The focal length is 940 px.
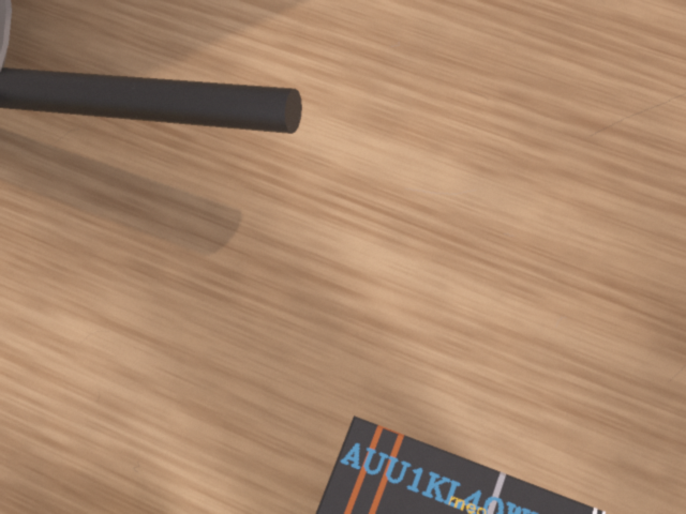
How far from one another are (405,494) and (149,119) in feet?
0.942

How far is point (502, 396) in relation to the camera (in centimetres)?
46.8

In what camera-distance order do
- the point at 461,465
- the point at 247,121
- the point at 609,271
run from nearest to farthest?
1. the point at 461,465
2. the point at 247,121
3. the point at 609,271

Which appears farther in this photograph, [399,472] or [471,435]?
[471,435]

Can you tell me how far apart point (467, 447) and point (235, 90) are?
20.8cm

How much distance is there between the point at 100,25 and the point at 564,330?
0.321 meters

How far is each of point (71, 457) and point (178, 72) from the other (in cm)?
22.4

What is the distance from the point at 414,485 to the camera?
0.252m

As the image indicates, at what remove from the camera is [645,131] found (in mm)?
510

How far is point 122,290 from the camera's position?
1.648ft

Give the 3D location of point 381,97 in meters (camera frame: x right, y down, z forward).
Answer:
(0.021, -0.089, 0.529)

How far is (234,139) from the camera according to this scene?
20.75 inches

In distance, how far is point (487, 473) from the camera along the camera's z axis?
0.252 meters

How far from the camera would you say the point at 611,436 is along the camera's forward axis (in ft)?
1.502

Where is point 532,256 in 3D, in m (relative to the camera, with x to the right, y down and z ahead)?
(0.099, 0.000, 0.491)

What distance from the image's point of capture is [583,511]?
247 mm

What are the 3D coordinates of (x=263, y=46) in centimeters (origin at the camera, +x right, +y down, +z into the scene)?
(-4.6, -12.2, 54.6)

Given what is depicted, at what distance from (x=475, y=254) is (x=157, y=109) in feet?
0.588

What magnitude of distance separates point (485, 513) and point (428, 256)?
0.841 ft

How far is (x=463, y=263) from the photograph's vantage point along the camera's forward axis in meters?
0.493

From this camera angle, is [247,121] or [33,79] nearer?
[247,121]

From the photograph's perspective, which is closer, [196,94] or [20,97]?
[196,94]

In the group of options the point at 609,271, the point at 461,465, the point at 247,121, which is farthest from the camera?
the point at 609,271
